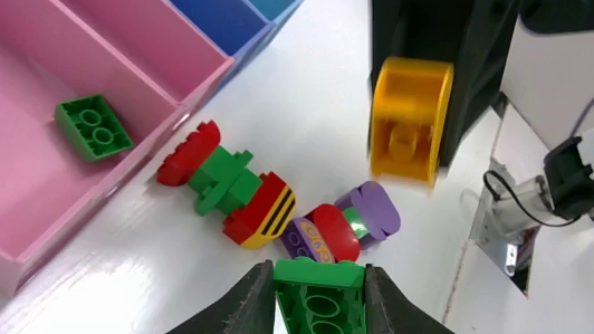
Compared with panning right, does panning the camera left carry more or less chance of the green square plastic brick at column 86, row 121 blocking the middle of the view? more
If someone pokes the left side of the green square plastic brick at column 86, row 121 from the camera's perspective, does it slide closer or farther with respect to the purple brick at column 303, row 240? closer
A horizontal line sweeps down the photo from the top edge. Which of the purple brick at column 303, row 240 or the green square plastic brick at column 86, row 121 does it touch first? the green square plastic brick
